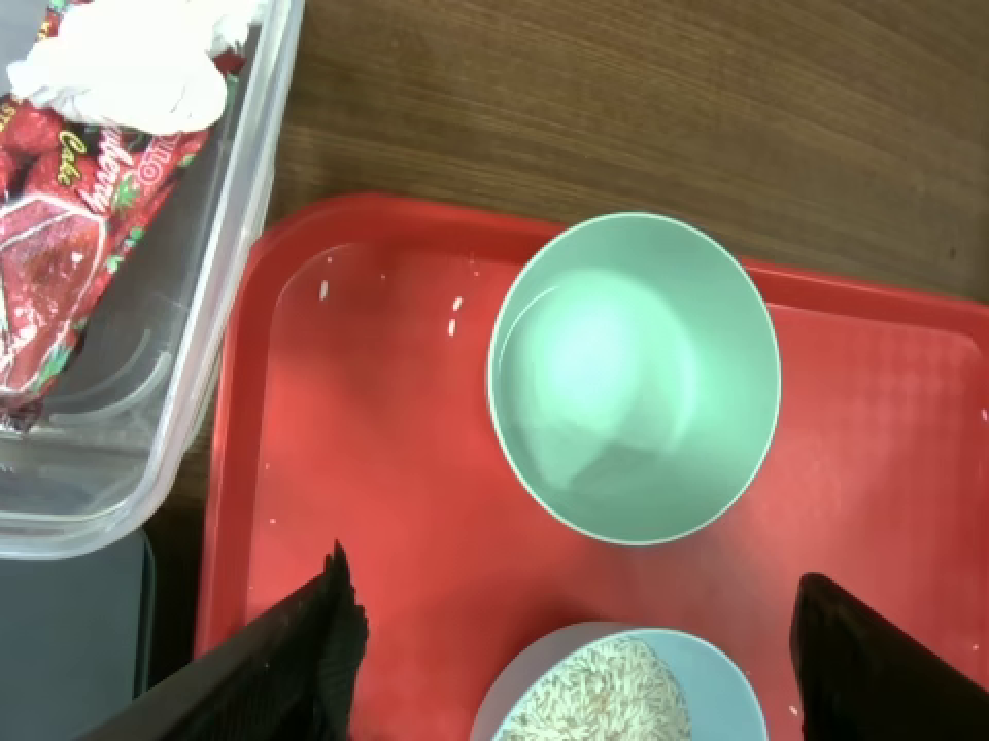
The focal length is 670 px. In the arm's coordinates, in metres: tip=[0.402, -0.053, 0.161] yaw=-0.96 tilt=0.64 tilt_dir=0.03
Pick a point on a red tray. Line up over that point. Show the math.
Red tray: pixel (359, 464)
Where the gripper would land: (403, 488)
Error right in the image: about -0.016 m
Error up in the image: about 0.010 m
Image right, in the arm's axes = (cos(yaw), sin(yaw)) = (cos(-0.96), sin(-0.96)) = (0.574, -0.819)
Image up, in the arm's axes = (-sin(yaw), cos(yaw)) = (0.819, 0.574)
Move = error right * image right + error up * image up = -0.016 * (0.574, -0.819) + 0.010 * (0.819, 0.574) = (-0.001, 0.019) m
Target = tip + move = (0.402, -0.053) + (-0.001, 0.019) = (0.401, -0.034) m
Length of the move = sqrt((-0.001)^2 + 0.019^2) = 0.019 m
Lined up before moving (within 0.02 m)? 0.019 < 0.02, so yes
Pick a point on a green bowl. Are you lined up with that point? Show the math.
Green bowl: pixel (633, 346)
Where the gripper would land: (403, 488)
Error right in the image: about 0.097 m
Error up in the image: about 0.059 m
Image right, in the arm's axes = (cos(yaw), sin(yaw)) = (cos(-0.96), sin(-0.96)) = (0.574, -0.819)
Image up, in the arm's axes = (-sin(yaw), cos(yaw)) = (0.819, 0.574)
Move = error right * image right + error up * image up = 0.097 * (0.574, -0.819) + 0.059 * (0.819, 0.574) = (0.104, -0.046) m
Target = tip + move = (0.402, -0.053) + (0.104, -0.046) = (0.506, -0.099) m
Length of the move = sqrt(0.104^2 + (-0.046)^2) = 0.114 m
Lined up (within 0.02 m)? 0.114 >= 0.02, so no
